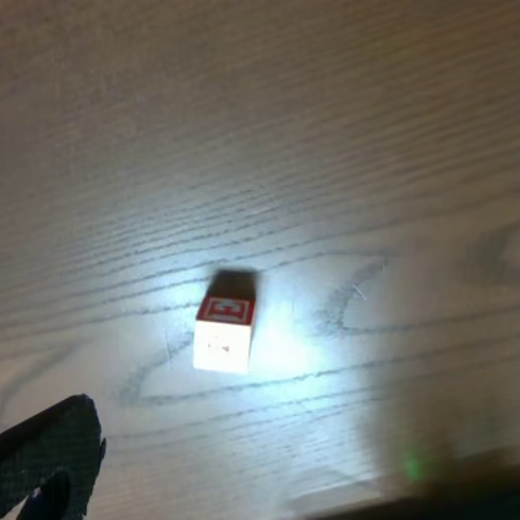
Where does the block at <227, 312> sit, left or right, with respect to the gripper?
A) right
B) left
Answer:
B
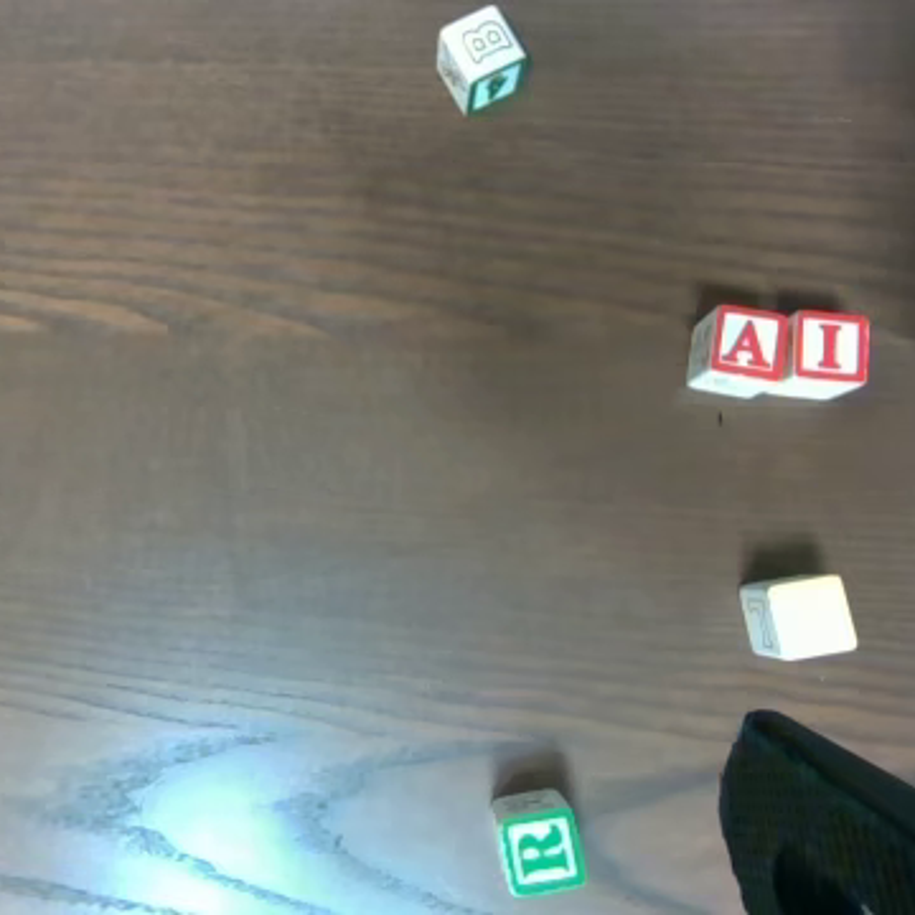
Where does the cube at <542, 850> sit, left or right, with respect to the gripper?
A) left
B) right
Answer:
B
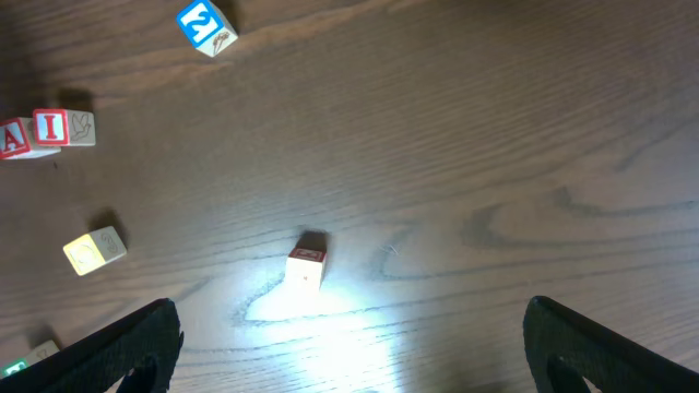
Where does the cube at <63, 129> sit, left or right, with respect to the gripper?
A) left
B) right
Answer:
A
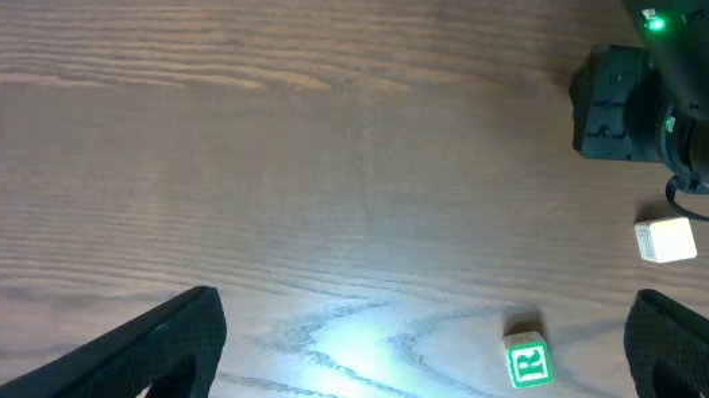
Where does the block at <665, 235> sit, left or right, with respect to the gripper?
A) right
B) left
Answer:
A
